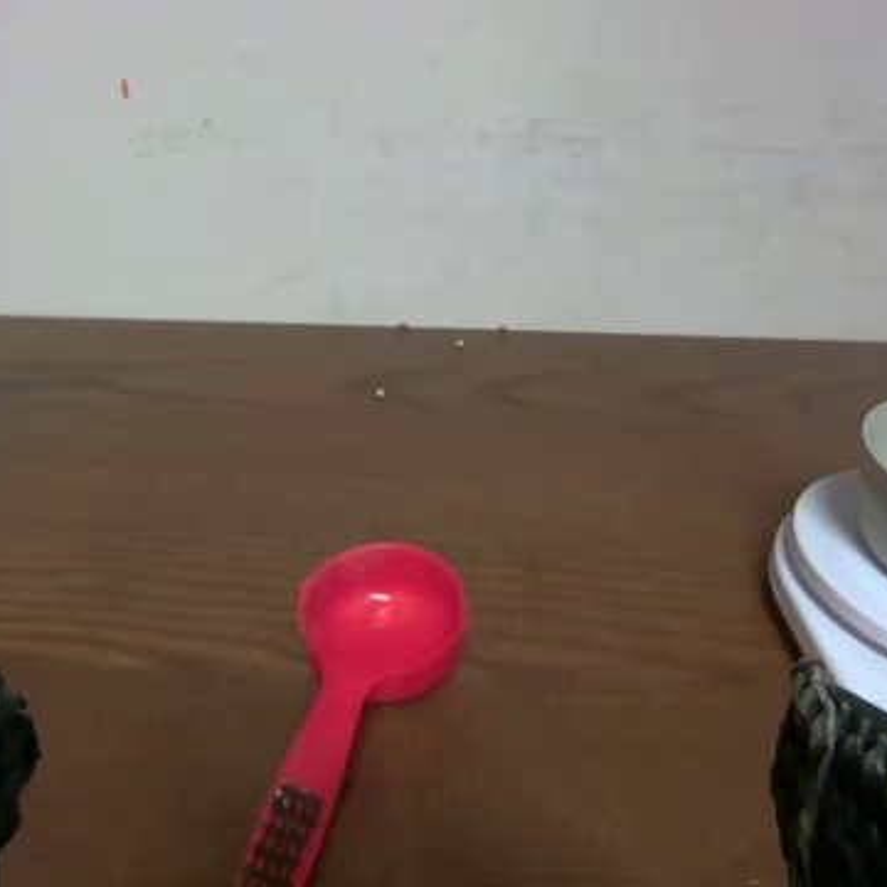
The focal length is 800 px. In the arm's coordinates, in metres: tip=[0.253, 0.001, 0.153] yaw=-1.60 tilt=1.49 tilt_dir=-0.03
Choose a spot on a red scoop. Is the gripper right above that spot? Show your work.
Red scoop: at (385, 614)
Going straight down, the gripper lands: below the picture
Offset right in the picture ≈ -0.006 m
Offset up in the picture ≈ 0.181 m
Picture right, in the arm's axes = (cos(yaw), sin(yaw)) = (cos(-1.60), sin(-1.60)) = (-0.029, -1.000)
Picture up, in the arm's axes = (-sin(yaw), cos(yaw)) = (1.000, -0.029)
Move = offset right · picture right + offset up · picture up = -0.006 · (-0.029, -1.000) + 0.181 · (1.000, -0.029) = (0.181, 0.001) m
Goal = tip + move = (0.253, 0.001) + (0.181, 0.001) = (0.434, 0.002) m
Length of the move = √(0.181² + 0.001²) = 0.181 m
Lined up (within 0.02 m)? 0.181 ≥ 0.02, so no
